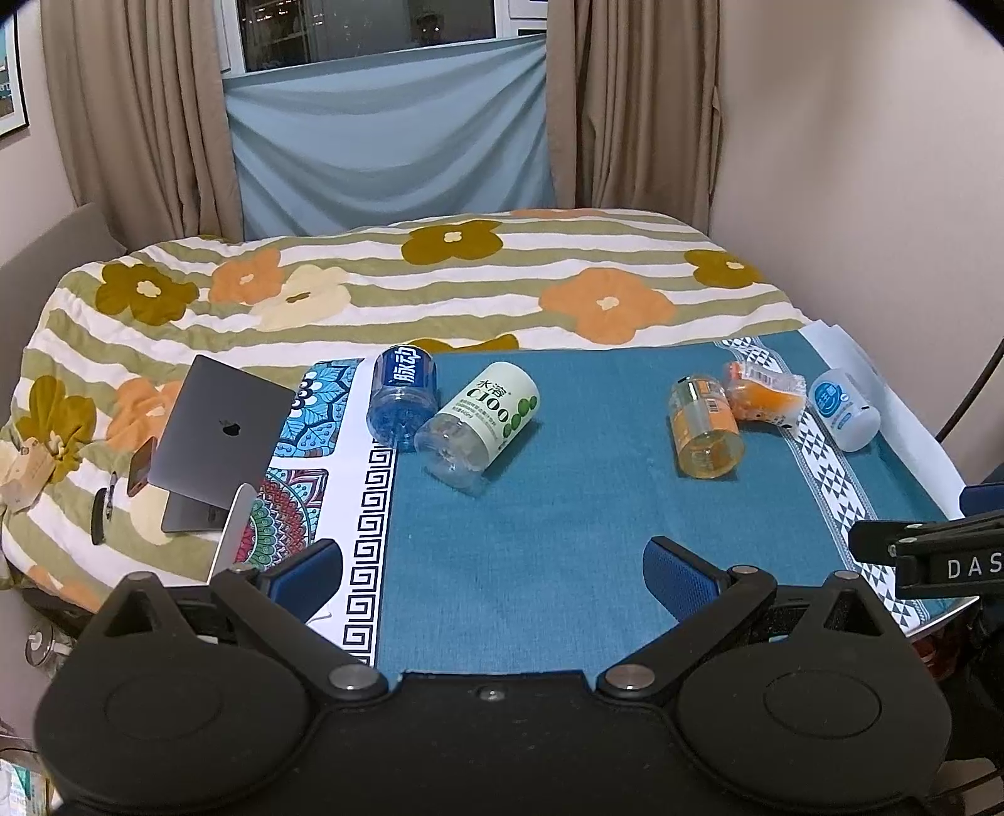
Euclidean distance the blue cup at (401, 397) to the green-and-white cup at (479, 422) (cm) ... 7.5
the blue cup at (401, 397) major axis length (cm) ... 10.0
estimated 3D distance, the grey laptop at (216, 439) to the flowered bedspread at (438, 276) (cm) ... 62.9
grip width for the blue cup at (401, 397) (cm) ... 6.0
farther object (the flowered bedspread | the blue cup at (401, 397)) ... flowered bedspread
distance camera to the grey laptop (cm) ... 63.0
